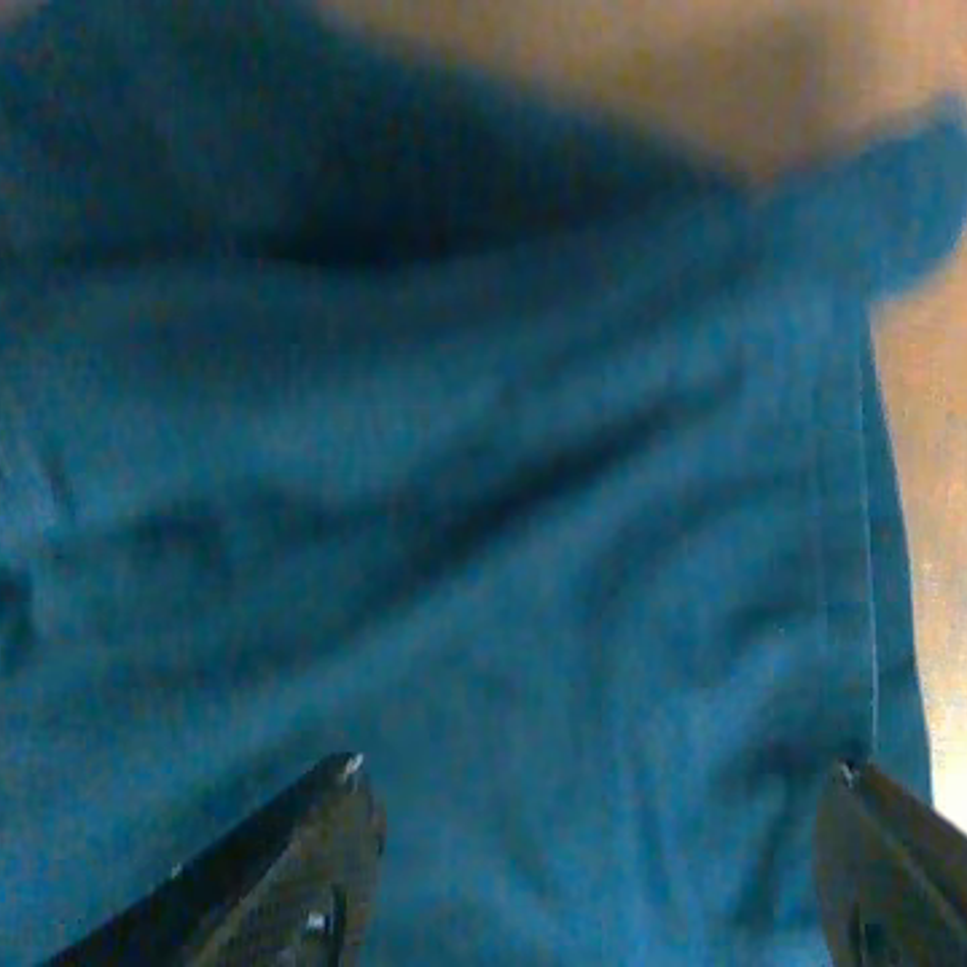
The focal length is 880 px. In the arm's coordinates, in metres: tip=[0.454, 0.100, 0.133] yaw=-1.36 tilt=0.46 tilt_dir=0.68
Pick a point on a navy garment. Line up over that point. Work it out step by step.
Navy garment: pixel (312, 406)
Where the gripper would land: (709, 606)
Gap right in the picture ≈ -0.102 m
Gap up in the picture ≈ 0.052 m
Picture right, in the arm's axes = (cos(yaw), sin(yaw)) = (cos(-1.36), sin(-1.36)) = (0.209, -0.978)
Picture up, in the arm's axes = (-sin(yaw), cos(yaw)) = (0.978, 0.209)
Move = gap right × picture right + gap up × picture up = -0.102 × (0.209, -0.978) + 0.052 × (0.978, 0.209) = (0.030, 0.111) m
Goal = tip + move = (0.454, 0.100) + (0.030, 0.111) = (0.484, 0.211) m
Length of the move = √(0.030² + 0.111²) = 0.115 m
Lined up to begin with (within 0.02 m)? 0.115 ≥ 0.02, so no
